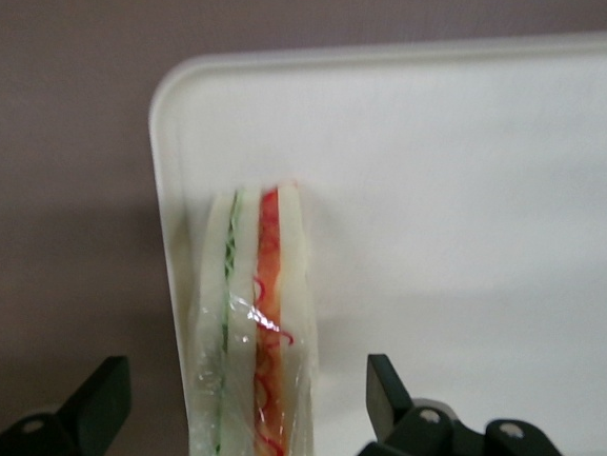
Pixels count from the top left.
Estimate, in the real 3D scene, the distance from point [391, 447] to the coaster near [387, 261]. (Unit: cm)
There isn't a coaster in this view.
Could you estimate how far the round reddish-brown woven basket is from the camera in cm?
No round reddish-brown woven basket in view, so I can't say.
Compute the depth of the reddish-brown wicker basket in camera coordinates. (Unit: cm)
The camera can't see the reddish-brown wicker basket from here.
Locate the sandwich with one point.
[250, 339]
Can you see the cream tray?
Yes.
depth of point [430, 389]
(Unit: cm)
25.5 cm.
